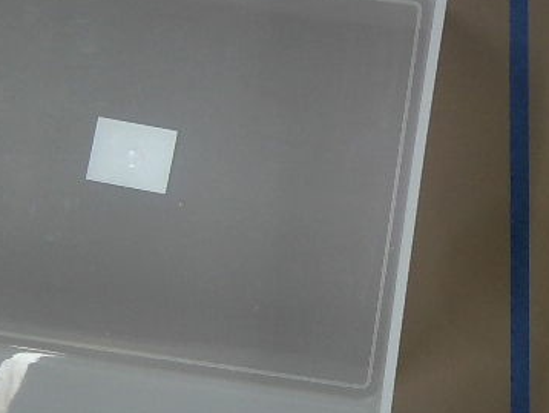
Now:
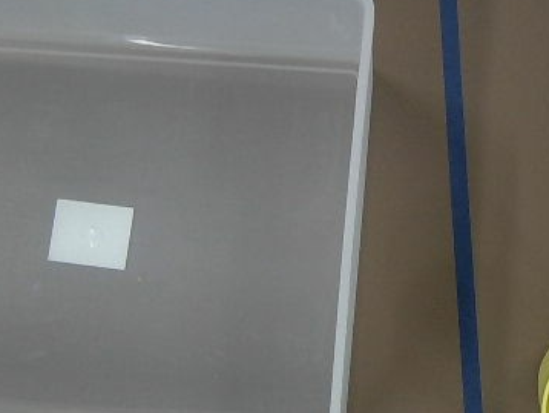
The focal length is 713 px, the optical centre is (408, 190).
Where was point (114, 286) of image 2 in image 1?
[153, 209]
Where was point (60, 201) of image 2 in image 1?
[101, 120]
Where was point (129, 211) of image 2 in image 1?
[173, 134]
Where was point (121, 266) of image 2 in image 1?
[162, 190]
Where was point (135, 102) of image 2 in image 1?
[185, 21]
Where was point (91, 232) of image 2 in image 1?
[132, 154]
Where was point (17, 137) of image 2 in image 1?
[59, 50]
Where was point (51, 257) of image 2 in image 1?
[89, 176]
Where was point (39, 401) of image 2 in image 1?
[69, 325]
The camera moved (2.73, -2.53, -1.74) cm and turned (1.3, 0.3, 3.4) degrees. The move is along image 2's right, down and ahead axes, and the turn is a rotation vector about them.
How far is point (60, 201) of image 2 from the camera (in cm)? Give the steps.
Same point in image 1: (101, 120)
Lens distortion: small
Corrected for the turn = (101, 120) rotated by (-1.3, -0.3, -3.4) degrees = (94, 155)
Shift in y = 155 - 201 = -46 px
Pixels from centre = 155 - 190 = -35 px
Depth = (focal length · move down - pixels from centre · move ahead) / shift = (713 · (-2.53) - (-35) · (-1.74)) / (-46) = (-1803.89 - 60.9) / (-46) = -1864.79 / (-46) = 40.5 cm
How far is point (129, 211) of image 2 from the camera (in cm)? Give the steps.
Same point in image 1: (173, 134)
Lens distortion: small
Corrected for the turn = (173, 134) rotated by (-1.3, -0.3, -3.4) degrees = (167, 164)
Shift in y = 164 - 211 = -47 px
Pixels from centre = 164 - 190 = -26 px
Depth = (focal length · move down - pixels from centre · move ahead) / shift = (713 · (-2.53) - (-26) · (-1.74)) / (-47) = (-1803.89 - 45.24) / (-47) = -1849.13 / (-47) = 39.3 cm
